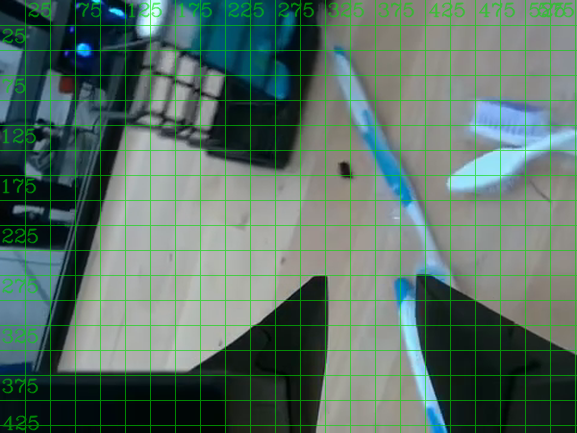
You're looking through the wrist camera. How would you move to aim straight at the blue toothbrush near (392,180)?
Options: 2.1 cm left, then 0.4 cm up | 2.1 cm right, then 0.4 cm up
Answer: 2.1 cm right, then 0.4 cm up
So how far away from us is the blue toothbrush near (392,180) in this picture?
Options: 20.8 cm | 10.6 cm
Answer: 20.8 cm
